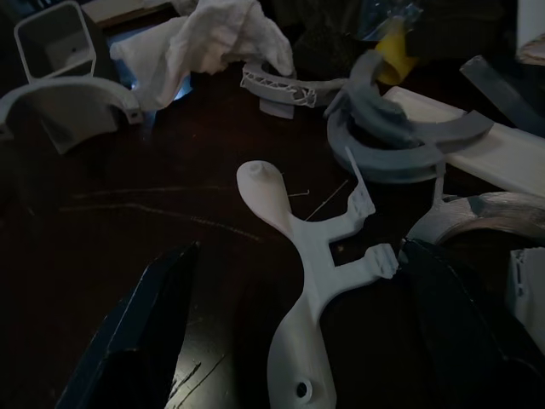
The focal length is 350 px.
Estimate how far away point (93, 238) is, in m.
0.159
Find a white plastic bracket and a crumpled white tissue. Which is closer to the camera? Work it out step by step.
White plastic bracket: pixel (302, 256), depth ≈ 12.2 cm
Crumpled white tissue: pixel (213, 35), depth ≈ 19.1 cm
Depths: 12.2 < 19.1
Closer to the camera: white plastic bracket
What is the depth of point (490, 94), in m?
0.140
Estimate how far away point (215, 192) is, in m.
0.160
